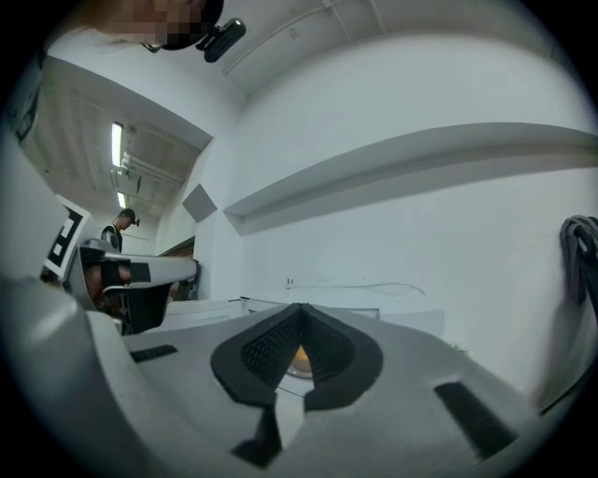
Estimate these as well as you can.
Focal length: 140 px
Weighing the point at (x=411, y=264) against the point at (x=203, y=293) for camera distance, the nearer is the point at (x=411, y=264).
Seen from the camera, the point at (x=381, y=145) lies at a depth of 405 mm.
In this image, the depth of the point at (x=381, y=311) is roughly 181 mm.
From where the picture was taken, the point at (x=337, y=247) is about 567 mm away.
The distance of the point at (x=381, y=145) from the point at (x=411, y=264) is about 429 mm.
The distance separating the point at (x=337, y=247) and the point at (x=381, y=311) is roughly 392 mm.
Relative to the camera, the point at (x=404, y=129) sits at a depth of 347 mm.
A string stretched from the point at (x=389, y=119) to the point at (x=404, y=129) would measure 81 mm.
